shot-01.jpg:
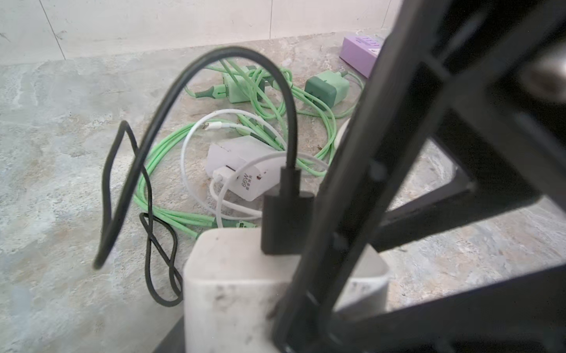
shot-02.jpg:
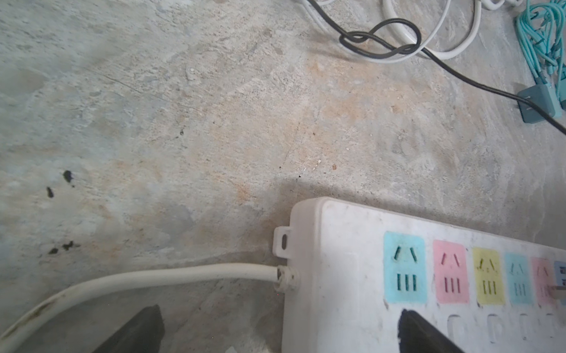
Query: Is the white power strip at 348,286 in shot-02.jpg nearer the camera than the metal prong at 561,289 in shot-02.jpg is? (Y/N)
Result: Y
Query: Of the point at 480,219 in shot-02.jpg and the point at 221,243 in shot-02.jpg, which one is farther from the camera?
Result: point at 480,219 in shot-02.jpg
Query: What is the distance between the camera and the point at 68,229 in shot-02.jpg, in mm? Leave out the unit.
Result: 106
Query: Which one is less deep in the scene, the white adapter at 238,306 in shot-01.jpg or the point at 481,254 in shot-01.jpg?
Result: white adapter at 238,306 in shot-01.jpg
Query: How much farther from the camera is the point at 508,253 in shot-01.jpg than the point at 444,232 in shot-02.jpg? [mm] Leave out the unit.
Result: 59
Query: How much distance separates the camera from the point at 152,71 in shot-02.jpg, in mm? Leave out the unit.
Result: 133
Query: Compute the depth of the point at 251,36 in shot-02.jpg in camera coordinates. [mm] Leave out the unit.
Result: 166
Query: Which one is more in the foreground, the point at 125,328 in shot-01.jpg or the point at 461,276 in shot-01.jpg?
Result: point at 125,328 in shot-01.jpg
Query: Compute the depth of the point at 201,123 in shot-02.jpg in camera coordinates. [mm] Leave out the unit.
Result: 140
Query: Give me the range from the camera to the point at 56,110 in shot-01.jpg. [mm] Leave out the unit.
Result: 276
